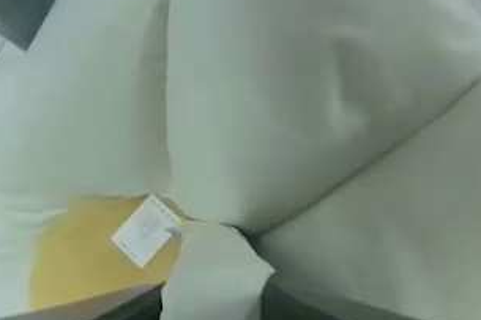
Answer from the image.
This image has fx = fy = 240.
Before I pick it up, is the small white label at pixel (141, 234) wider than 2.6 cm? Yes
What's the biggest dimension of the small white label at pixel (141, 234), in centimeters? 9.4 cm
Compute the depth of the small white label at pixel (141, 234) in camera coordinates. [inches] 13.1 in
